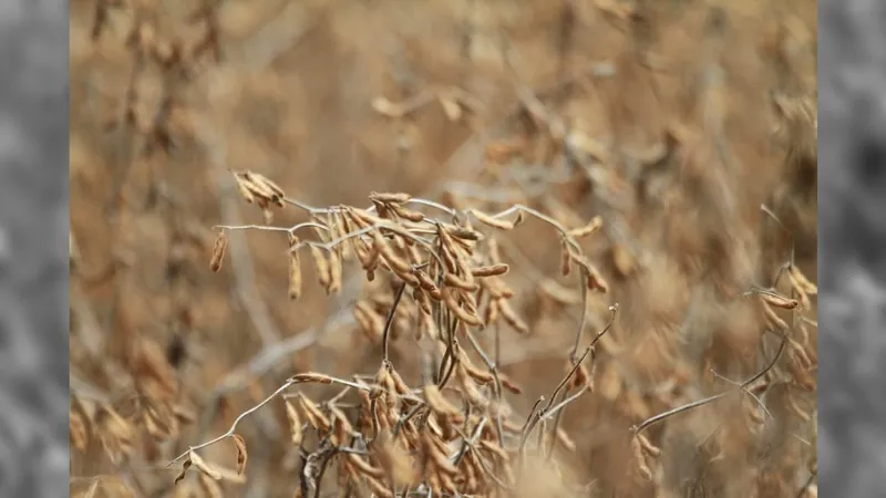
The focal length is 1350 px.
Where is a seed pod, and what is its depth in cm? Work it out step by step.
Position in the image: (294, 269)
Endpoints: (291, 234), (295, 299)
Span in the image = sqrt((295 - 291)^2 + (299 - 234)^2) = 65 px
Physical span: about 4.4 cm
Distance = focal length * physical span / span in the image = 1350 * 4.4 / 65 = 91.4 cm
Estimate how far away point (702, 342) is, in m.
1.214
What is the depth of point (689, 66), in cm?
127.3
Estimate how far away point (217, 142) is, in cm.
124.2
